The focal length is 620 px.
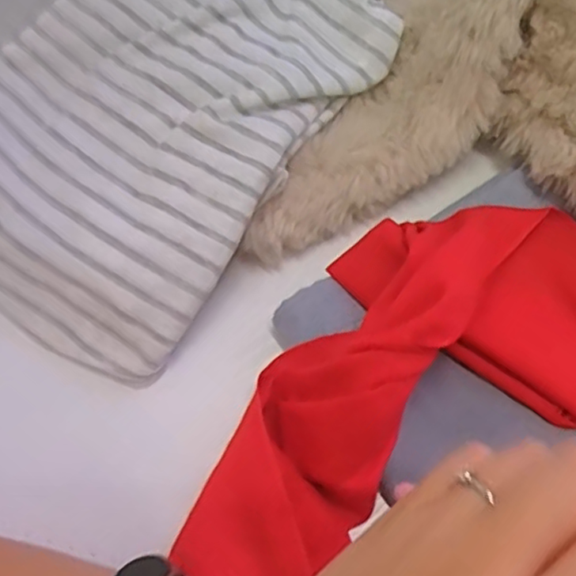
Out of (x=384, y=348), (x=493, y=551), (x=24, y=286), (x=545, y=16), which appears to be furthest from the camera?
(x=24, y=286)

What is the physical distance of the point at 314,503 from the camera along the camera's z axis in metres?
0.297

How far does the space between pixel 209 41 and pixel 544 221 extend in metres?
0.236

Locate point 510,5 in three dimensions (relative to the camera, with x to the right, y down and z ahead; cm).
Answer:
(11.9, -15.1, 31.9)

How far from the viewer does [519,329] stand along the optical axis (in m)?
0.312

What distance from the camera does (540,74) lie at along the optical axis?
1.144ft

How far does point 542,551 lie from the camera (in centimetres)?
15.8

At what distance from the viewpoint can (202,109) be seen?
366 mm

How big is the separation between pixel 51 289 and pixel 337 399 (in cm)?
17.9

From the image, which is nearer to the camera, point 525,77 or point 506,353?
point 506,353

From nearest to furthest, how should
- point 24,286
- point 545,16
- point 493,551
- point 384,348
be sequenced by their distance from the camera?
point 493,551, point 384,348, point 545,16, point 24,286

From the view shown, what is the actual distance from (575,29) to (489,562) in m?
0.291

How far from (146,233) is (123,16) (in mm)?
163

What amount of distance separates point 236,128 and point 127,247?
9.0 cm

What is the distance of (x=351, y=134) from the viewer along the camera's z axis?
378 mm

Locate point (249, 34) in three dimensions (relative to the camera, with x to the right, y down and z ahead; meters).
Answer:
(-0.024, -0.160, 0.393)

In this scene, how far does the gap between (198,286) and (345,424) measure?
116 mm

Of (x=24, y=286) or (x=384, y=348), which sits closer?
(x=384, y=348)

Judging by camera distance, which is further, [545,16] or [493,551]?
[545,16]

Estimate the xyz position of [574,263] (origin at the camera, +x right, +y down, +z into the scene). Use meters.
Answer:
(0.161, -0.014, 0.335)

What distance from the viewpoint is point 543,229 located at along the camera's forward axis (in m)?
0.342

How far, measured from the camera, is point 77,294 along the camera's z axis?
354mm

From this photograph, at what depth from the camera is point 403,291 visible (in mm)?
291
